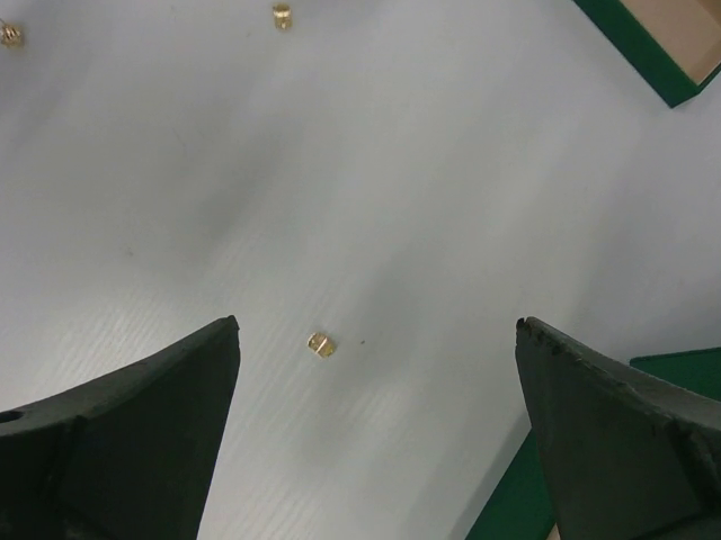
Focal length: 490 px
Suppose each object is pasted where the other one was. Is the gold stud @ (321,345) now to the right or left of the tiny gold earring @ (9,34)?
left
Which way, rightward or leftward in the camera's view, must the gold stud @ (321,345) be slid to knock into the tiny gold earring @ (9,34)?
leftward
